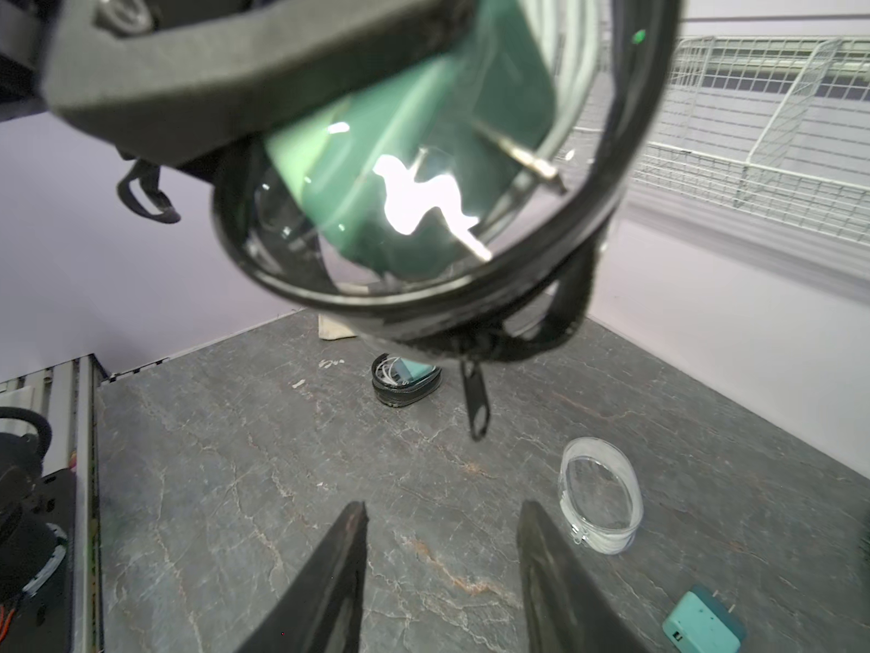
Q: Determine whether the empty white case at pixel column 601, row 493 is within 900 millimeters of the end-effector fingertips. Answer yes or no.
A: Yes
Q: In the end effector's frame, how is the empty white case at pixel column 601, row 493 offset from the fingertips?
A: Right 180 millimeters, then down 260 millimeters, then forward 224 millimeters
